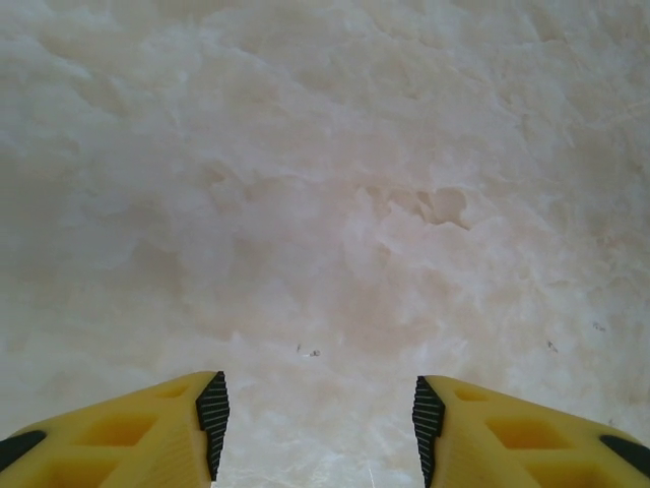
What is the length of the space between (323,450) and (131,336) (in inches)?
4.55

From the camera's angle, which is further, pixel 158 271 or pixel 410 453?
pixel 410 453

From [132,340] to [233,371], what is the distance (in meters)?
0.050

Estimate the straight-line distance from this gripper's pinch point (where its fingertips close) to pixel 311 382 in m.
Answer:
0.127

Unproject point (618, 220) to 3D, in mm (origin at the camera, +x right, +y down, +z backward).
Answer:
(250, -23, -329)

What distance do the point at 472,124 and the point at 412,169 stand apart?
0.066 meters

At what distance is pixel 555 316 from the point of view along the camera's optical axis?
28.7 cm

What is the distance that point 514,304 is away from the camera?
27.5 centimetres

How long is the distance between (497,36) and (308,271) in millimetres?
242

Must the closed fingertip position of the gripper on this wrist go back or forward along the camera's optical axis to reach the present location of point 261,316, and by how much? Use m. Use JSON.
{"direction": "forward", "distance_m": 0.116}

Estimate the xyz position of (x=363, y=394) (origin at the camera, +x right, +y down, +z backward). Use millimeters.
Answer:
(25, 83, -225)

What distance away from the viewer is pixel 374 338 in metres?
0.232

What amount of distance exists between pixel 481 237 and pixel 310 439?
0.170 meters

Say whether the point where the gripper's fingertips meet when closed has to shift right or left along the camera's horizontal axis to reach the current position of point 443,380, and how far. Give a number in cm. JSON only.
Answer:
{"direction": "right", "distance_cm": 2.6}

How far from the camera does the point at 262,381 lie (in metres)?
0.206

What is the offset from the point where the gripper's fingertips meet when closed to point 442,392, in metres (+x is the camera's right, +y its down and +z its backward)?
(0.024, -0.005, 0.014)

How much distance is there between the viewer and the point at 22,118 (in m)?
0.182

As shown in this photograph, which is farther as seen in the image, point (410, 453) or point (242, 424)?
point (410, 453)

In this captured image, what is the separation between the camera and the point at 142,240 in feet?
0.637

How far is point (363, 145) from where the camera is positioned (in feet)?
0.812

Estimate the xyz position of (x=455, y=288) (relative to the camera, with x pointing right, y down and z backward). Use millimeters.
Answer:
(89, 26, -258)

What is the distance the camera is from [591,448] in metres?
0.060

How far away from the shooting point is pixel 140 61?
20.5 centimetres

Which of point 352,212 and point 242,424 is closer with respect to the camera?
point 242,424
